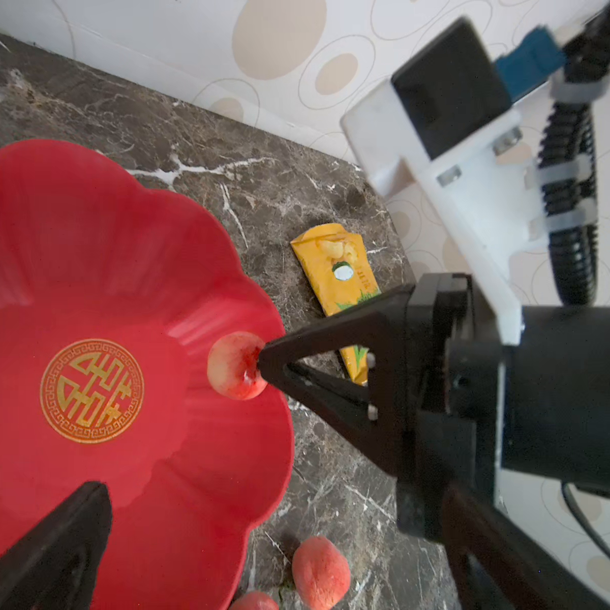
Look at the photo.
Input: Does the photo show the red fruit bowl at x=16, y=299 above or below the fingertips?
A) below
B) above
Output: B
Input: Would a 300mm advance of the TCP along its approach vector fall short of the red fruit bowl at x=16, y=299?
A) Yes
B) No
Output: B
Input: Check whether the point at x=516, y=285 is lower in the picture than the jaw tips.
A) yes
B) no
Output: B
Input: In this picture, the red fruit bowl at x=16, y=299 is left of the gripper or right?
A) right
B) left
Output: B
